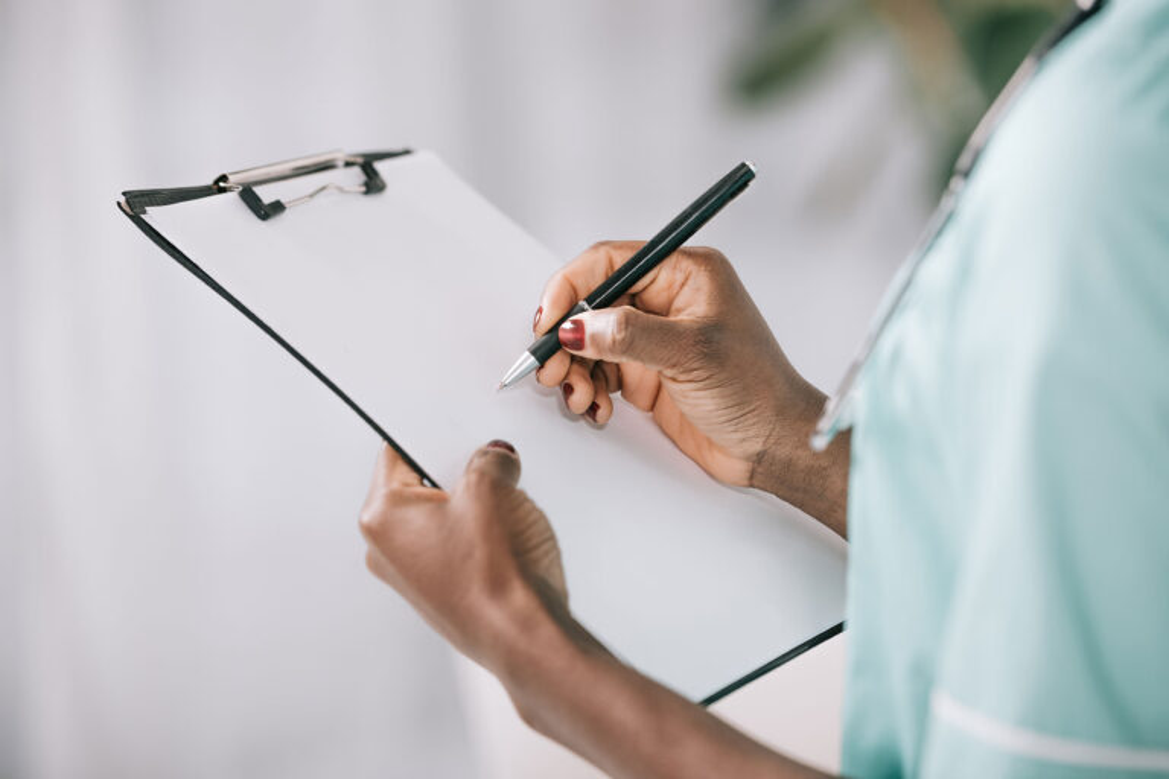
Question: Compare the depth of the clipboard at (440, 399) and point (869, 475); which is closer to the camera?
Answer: That's point (869, 475).

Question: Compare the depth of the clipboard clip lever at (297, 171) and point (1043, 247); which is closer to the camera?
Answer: That's point (1043, 247).

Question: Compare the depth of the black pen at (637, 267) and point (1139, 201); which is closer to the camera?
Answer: That's point (1139, 201).

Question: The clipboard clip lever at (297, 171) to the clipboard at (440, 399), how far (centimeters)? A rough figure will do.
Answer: Around 12cm, point to point.

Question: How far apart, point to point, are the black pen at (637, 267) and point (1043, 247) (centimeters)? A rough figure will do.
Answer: About 21cm, straight-line.

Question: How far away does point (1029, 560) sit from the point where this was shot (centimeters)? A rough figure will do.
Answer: It's about 35cm away.

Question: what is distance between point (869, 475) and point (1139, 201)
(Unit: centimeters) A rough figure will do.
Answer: ~10cm

